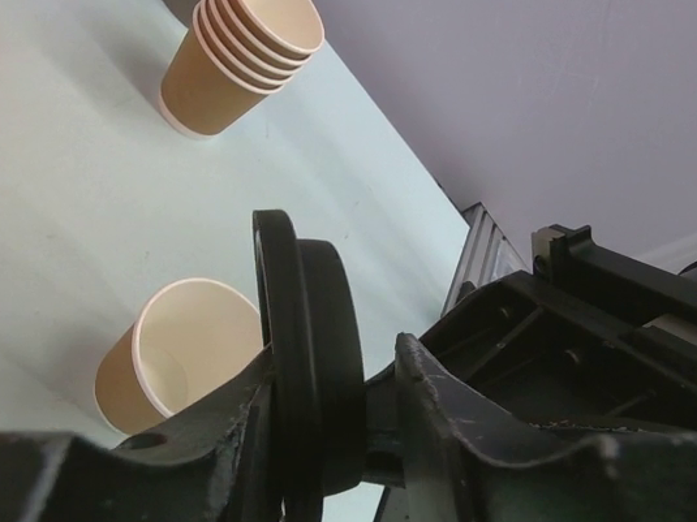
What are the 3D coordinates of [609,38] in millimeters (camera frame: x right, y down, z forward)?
(345, -295, 682)

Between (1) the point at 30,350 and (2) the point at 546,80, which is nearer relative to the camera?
(1) the point at 30,350

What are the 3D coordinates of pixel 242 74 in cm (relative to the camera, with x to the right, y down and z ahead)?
(-8.1, -14.2, 39.4)

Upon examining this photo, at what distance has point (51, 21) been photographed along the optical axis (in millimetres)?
408

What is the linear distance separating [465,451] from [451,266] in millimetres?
663

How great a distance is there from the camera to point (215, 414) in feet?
0.28

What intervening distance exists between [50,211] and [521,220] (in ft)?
2.36

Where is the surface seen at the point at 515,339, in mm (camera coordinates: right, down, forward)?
(51, 24, 154)

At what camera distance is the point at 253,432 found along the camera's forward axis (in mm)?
86

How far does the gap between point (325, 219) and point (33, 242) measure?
0.956ft

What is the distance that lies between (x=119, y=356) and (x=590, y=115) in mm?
715

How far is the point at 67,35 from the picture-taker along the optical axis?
41.3 centimetres

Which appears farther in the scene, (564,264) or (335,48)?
(335,48)

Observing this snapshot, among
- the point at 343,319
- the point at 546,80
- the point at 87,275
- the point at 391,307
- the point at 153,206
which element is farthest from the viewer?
the point at 546,80

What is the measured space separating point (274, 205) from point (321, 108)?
198 millimetres

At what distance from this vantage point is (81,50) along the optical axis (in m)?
0.42

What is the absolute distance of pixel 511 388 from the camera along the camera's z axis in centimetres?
14.2

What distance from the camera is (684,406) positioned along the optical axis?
113 millimetres

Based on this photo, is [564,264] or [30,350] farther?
[30,350]

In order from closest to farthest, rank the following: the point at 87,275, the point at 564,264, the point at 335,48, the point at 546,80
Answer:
the point at 564,264 → the point at 87,275 → the point at 546,80 → the point at 335,48

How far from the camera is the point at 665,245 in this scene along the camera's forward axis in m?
0.80

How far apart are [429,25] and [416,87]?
90 mm

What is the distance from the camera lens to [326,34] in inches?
31.41
